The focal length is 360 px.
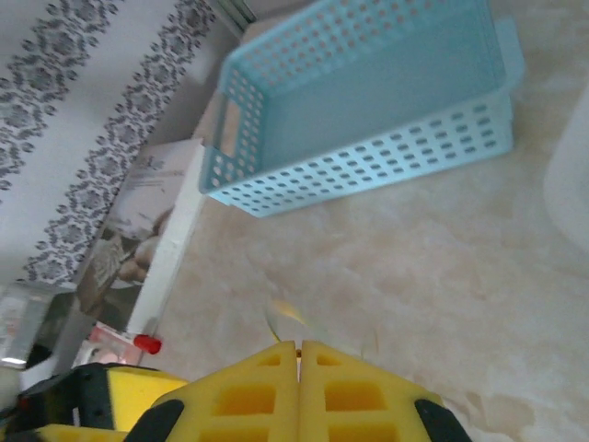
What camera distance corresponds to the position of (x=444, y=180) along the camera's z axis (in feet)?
1.039

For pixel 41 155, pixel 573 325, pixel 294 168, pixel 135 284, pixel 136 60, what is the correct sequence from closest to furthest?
pixel 573 325
pixel 294 168
pixel 135 284
pixel 41 155
pixel 136 60

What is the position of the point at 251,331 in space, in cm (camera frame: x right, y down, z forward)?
(-4.4, 11.0, 37.1)

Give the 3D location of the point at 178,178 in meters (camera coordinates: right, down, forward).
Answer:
(-0.159, -0.064, 0.492)

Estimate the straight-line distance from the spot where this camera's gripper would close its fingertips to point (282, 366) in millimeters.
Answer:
18

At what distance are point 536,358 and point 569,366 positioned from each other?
0.67 inches

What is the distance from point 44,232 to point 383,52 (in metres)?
0.529

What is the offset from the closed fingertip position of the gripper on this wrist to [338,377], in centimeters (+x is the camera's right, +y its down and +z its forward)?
(0.8, -0.5, -2.1)

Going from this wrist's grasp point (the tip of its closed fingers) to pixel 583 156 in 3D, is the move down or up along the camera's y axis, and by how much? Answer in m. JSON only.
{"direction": "up", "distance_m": 0.068}

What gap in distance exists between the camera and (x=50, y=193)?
524mm

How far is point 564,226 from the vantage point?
0.528 ft

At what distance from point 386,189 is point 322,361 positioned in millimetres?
286

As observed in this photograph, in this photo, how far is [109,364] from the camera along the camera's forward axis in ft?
0.880

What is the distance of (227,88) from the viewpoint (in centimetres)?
43.8

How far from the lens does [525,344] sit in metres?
0.238

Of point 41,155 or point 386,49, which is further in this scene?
point 41,155

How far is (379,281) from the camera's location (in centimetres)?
31.4

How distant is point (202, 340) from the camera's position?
405 millimetres

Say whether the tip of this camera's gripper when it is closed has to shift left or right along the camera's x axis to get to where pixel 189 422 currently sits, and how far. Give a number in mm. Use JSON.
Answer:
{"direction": "left", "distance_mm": 18}

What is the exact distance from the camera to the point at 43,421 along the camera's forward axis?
207 millimetres

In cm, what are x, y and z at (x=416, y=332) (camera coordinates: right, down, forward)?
(9.5, 8.4, 28.0)

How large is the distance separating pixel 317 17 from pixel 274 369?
1.369 ft

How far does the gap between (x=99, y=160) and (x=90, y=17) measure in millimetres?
205

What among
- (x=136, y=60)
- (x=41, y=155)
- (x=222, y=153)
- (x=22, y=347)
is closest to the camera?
(x=22, y=347)

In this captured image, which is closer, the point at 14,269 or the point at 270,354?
the point at 270,354

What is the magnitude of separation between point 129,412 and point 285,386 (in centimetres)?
24.4

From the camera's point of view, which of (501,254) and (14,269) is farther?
(14,269)
